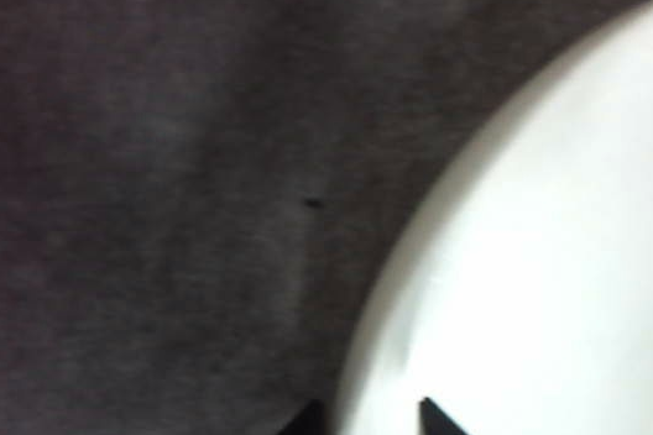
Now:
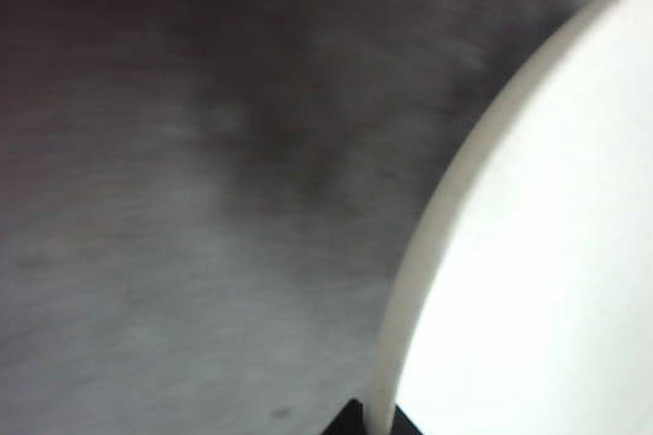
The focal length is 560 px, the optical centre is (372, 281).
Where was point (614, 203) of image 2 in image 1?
out of view
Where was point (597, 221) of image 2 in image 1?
out of view
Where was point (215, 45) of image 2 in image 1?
out of view
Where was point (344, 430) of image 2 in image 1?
on the gripper
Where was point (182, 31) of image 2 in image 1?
out of view
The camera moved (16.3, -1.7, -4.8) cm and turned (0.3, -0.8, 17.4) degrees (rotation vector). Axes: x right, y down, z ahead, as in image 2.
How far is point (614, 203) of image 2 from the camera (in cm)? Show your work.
In image 1: out of view, so can't triangulate
Depth ~ 14.0 cm
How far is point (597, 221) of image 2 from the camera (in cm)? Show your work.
In image 1: out of view, so can't triangulate
Depth ~ 14.0 cm
